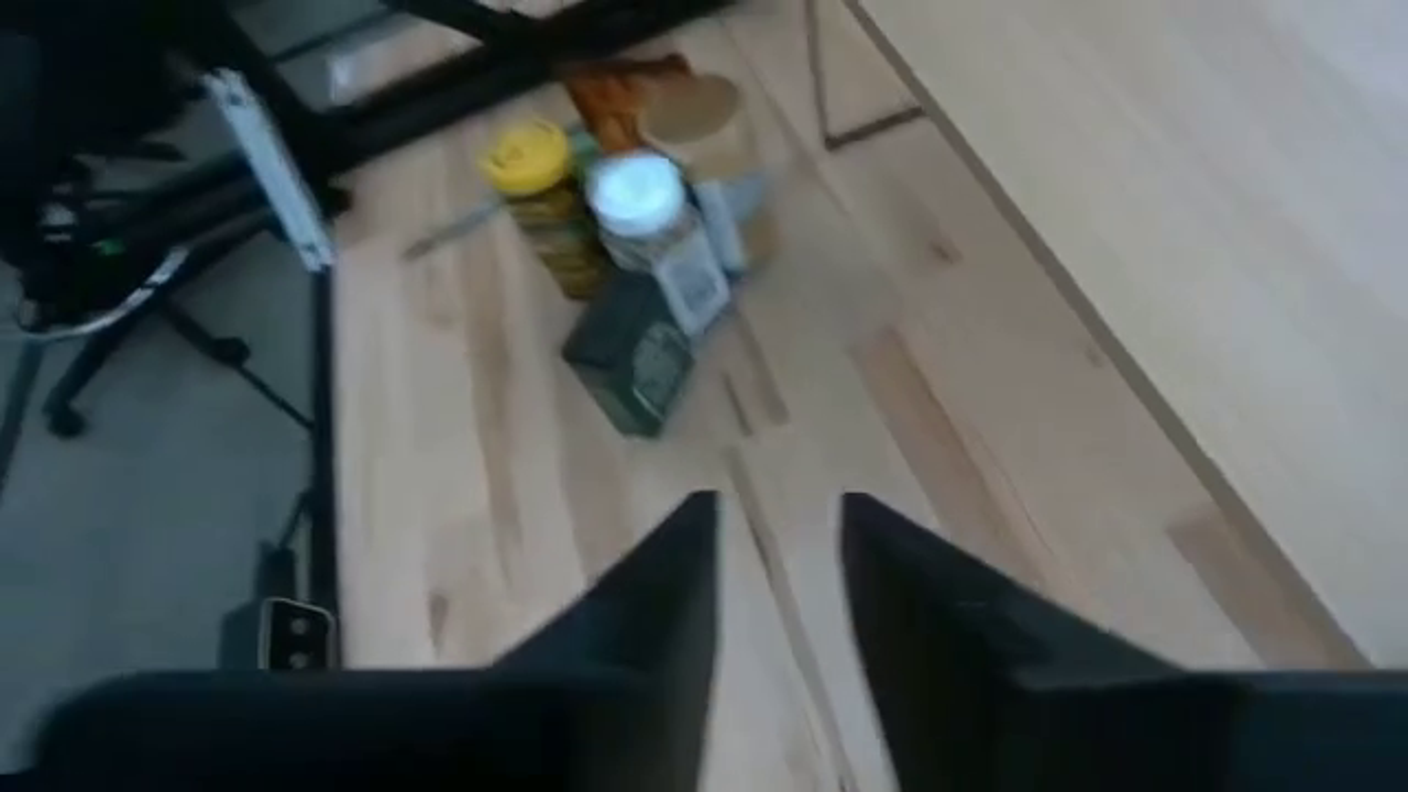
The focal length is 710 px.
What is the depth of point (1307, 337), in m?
0.199
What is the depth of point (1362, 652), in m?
0.160
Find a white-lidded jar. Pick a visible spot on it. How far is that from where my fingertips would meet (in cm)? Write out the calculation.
Where the fingertips would meet: pixel (786, 521), depth ≈ 10.9 cm
White-lidded jar: pixel (639, 196), depth ≈ 34.9 cm
Ahead = object depth - fingertip depth = 34.9 - 10.9 = 24.0 cm
Right of the fingertips ≈ -4.9 cm
Down from the fingertips ≈ -11.8 cm
Straight-line distance = sqrt(ahead^2 + right^2 + down^2) = sqrt(24.0^2 + (-4.9)^2 + (-11.8)^2) = 27.2 cm
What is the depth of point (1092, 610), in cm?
30.9
